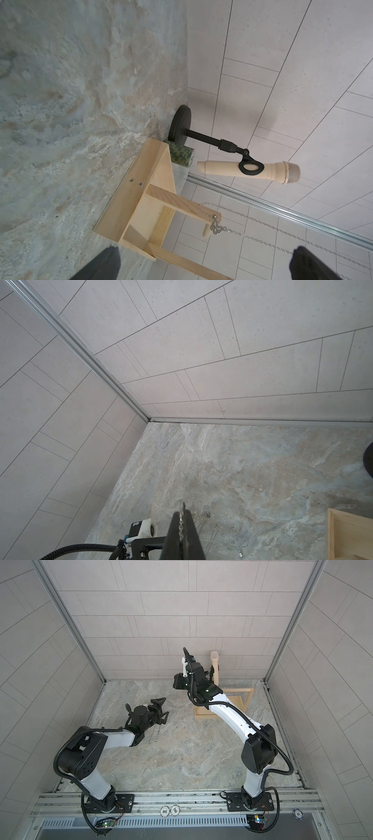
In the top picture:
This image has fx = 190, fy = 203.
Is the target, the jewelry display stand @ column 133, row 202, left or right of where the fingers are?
left
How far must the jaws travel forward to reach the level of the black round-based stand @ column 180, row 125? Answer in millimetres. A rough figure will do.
321 millimetres
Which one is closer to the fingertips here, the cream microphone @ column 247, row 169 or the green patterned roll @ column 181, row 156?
the green patterned roll
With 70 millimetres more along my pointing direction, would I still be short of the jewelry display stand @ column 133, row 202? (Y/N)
Y
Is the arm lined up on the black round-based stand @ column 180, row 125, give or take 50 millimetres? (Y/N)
N
